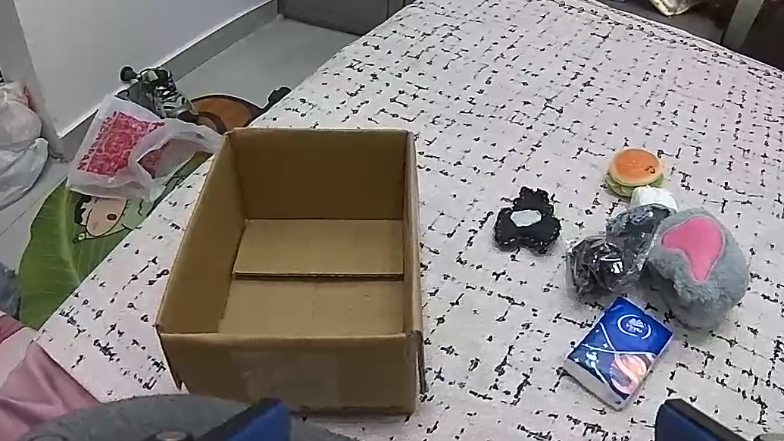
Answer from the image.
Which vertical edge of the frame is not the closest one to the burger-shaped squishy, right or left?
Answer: left
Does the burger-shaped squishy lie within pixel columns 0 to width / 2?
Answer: no
